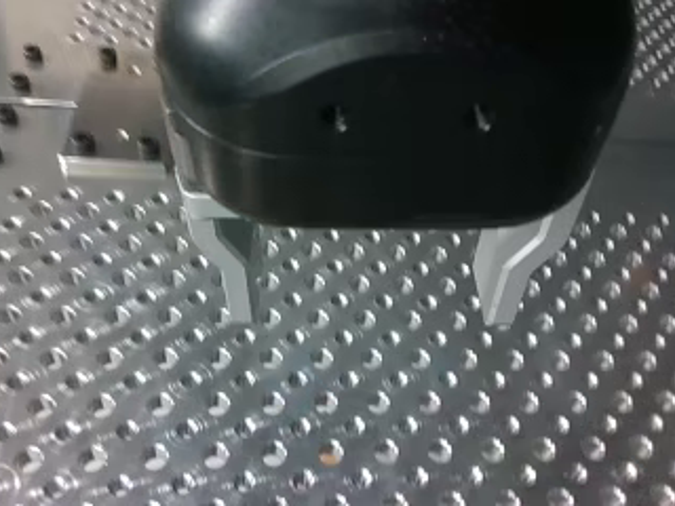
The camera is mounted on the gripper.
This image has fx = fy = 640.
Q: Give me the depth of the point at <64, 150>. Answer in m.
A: 0.306
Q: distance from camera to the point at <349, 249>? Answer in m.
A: 0.296
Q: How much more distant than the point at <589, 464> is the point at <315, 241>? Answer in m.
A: 0.060
